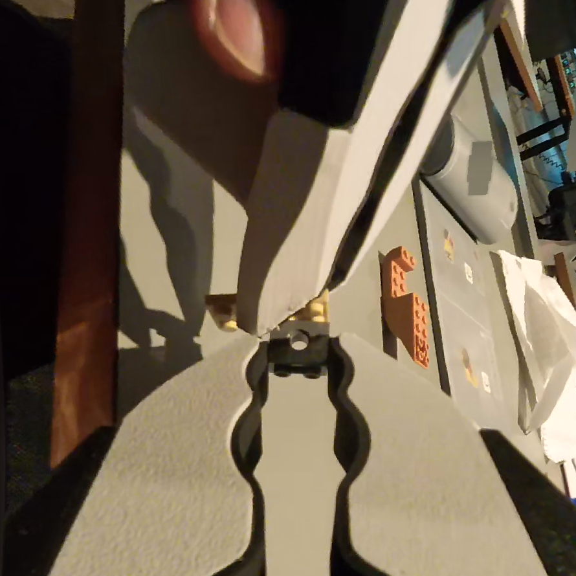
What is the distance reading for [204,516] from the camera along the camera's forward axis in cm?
7.2

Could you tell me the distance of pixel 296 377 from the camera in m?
0.206

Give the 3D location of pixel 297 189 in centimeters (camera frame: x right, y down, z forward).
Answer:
(0.2, -1.8, 10.6)

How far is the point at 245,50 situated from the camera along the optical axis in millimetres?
102

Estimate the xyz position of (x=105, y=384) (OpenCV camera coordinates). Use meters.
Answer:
(-0.049, 0.027, 0.139)

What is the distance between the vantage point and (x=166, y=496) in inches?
3.00

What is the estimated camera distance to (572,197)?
15.302ft

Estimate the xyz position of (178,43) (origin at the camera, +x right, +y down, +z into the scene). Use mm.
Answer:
(-22, -49, 119)

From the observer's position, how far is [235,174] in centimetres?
11.7

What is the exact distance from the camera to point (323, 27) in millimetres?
94

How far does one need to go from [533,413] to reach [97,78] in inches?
18.01

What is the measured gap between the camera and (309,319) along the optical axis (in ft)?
0.468

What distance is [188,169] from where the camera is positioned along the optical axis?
195 mm
